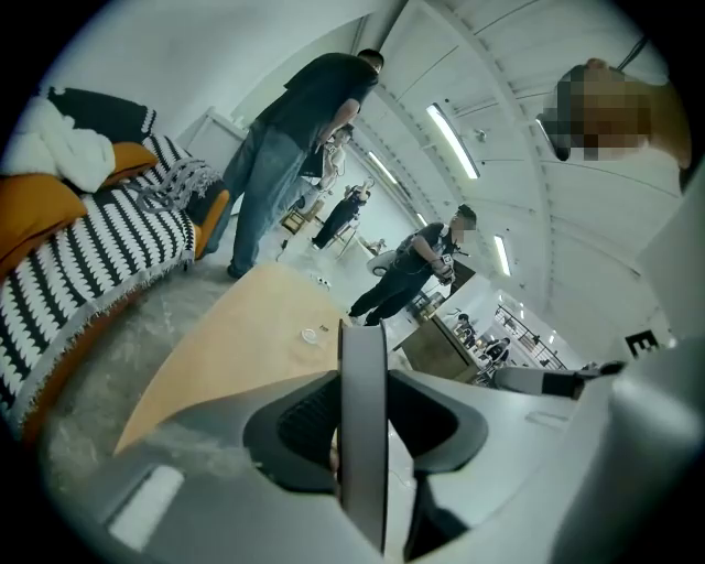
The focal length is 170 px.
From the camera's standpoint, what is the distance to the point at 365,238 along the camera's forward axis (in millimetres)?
4483

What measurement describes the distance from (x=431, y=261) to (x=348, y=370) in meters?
1.288

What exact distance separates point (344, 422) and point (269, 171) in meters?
0.973

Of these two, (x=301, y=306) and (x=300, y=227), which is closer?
(x=301, y=306)

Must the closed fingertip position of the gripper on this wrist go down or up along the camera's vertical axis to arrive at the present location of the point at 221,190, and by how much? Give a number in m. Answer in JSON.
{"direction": "up", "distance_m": 0.451}

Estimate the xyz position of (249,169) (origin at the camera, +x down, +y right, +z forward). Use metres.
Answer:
(-0.608, -0.575, 0.669)

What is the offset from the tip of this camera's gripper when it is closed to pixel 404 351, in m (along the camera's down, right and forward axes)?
(0.741, 0.527, 1.753)

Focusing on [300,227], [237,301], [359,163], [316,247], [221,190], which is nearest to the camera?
[237,301]

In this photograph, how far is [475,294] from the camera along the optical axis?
388.6 cm

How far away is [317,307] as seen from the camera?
65.6 centimetres

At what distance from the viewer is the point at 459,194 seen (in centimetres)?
275.7

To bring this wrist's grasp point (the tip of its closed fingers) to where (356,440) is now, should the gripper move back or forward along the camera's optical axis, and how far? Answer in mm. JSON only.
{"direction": "back", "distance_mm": 28}

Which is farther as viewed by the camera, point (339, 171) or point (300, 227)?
point (300, 227)

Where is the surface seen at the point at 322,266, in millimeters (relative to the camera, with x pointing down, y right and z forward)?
(-282, -547, 2378)

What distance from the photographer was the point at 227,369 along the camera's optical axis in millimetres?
244

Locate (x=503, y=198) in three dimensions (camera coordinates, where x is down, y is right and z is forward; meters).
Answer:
(-1.340, 2.225, 1.911)

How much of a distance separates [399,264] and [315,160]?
3.297ft

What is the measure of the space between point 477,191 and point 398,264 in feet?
8.081

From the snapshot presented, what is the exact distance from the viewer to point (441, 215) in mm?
4116

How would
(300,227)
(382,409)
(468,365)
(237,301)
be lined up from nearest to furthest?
(382,409)
(237,301)
(468,365)
(300,227)

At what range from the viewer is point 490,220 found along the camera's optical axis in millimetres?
2567

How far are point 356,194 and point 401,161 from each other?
2.086m

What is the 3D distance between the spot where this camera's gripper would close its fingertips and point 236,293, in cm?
44.1

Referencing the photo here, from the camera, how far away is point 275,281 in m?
0.566

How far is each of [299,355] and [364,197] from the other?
2680mm

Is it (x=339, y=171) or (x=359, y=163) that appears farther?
(x=359, y=163)

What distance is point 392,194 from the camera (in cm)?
408.7
